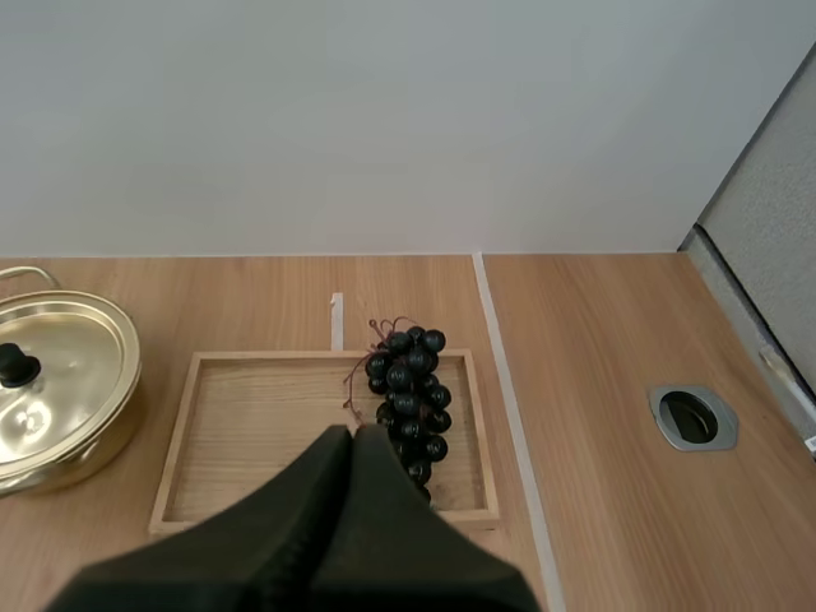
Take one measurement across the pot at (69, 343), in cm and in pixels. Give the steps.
True size ≈ 16.0 cm
Edges: (70, 291), (70, 483)
Size in the image = 483 − 291 = 192 px
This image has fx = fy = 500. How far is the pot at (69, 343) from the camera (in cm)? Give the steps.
Depth = focal length × true size ÷ size in the image = 500 × 16.0 ÷ 192 = 41.7 cm
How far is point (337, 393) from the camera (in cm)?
45.4
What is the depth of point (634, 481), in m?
0.427
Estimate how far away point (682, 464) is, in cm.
44.0
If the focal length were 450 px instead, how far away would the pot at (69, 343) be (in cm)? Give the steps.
Depth = focal length × true size ÷ size in the image = 450 × 16.0 ÷ 192 = 37.5 cm
